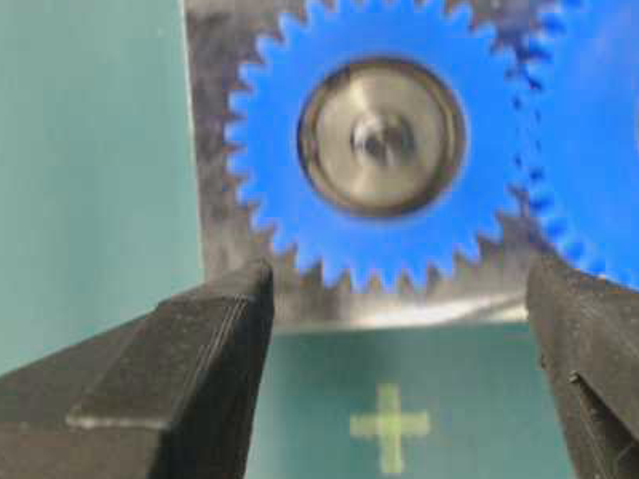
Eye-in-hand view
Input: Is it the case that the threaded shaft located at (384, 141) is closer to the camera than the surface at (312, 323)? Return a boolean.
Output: true
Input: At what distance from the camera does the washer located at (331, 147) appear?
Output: 21.5 centimeters
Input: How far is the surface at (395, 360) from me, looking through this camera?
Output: 28.9 centimeters
